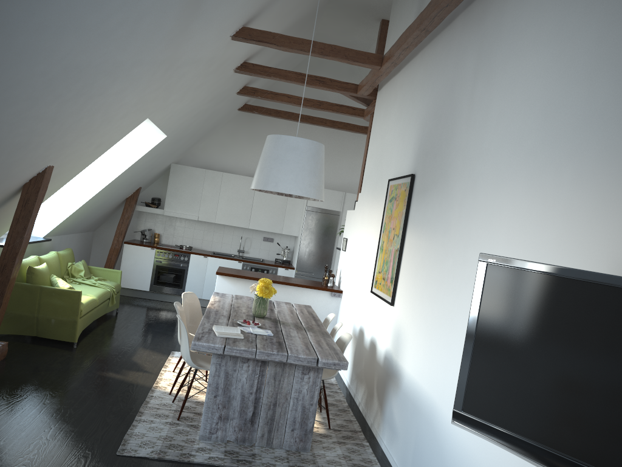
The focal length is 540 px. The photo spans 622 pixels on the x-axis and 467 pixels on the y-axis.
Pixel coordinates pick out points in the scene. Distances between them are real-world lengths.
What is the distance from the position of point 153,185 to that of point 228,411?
21.6ft

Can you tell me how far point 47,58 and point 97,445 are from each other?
2.55 metres

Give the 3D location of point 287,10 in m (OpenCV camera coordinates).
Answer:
(-0.28, -2.59, 6.26)

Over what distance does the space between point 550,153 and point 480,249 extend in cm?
78

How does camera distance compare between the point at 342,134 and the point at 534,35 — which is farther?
the point at 342,134

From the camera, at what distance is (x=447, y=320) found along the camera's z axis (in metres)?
3.54

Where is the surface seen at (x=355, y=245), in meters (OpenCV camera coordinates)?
(0.56, 0.15, 6.81)

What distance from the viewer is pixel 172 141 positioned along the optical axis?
26.1 feet

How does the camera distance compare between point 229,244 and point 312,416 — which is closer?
point 312,416

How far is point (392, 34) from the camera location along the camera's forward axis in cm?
665

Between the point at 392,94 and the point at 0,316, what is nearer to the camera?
the point at 0,316

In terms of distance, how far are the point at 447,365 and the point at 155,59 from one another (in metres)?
3.41

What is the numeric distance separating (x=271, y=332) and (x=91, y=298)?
2.97 meters

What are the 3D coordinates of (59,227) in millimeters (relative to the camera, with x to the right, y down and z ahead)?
(-3483, -80, 7453)

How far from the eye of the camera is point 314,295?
715 centimetres

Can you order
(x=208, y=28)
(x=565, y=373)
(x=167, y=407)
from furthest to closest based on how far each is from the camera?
(x=208, y=28) > (x=167, y=407) > (x=565, y=373)

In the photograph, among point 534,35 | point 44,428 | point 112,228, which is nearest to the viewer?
point 534,35

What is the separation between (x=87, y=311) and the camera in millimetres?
6095

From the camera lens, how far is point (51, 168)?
506cm

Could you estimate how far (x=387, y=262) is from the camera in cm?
513

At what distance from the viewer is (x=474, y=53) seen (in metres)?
3.83

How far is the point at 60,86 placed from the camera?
3761 mm

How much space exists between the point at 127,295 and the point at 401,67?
595 cm
